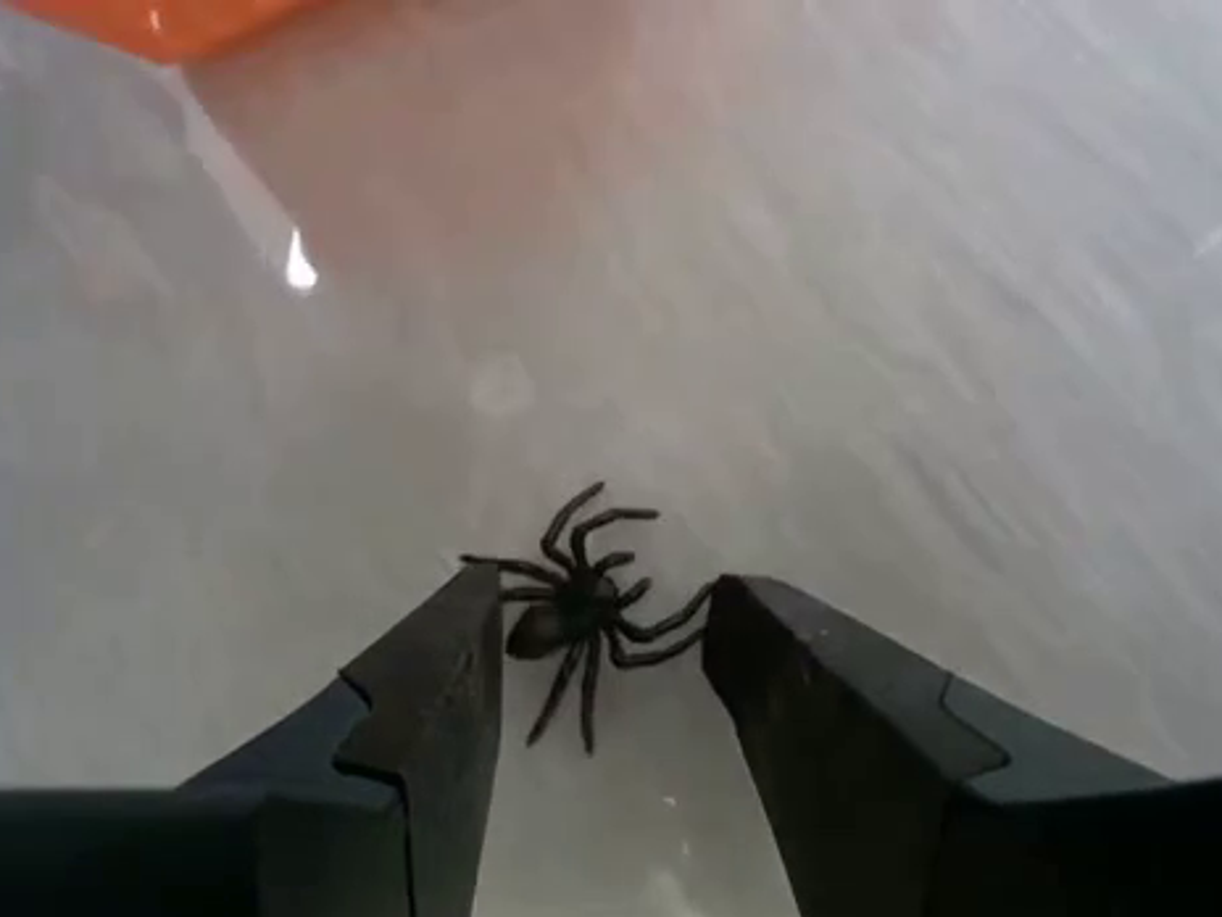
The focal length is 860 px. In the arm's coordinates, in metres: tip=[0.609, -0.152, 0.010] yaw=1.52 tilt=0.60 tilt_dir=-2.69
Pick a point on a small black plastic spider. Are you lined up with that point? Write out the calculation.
Small black plastic spider: at (585, 612)
Spot straight below the gripper: (636, 619)
Gap right in the picture: about -0.005 m
Gap up in the picture: about 0.001 m
Picture right, in the arm's axes = (cos(yaw), sin(yaw)) = (cos(1.52), sin(1.52)) = (0.051, 0.999)
Picture up, in the arm's axes = (-sin(yaw), cos(yaw)) = (-0.999, 0.051)
Move = gap right * picture right + gap up * picture up = -0.005 * (0.051, 0.999) + 0.001 * (-0.999, 0.051) = (-0.001, -0.005) m
Target = tip + move = (0.609, -0.152) + (-0.001, -0.005) = (0.608, -0.157) m
Length of the move = sqrt((-0.001)^2 + (-0.005)^2) = 0.005 m
Lined up (within 0.02 m)? 0.005 < 0.02, so yes
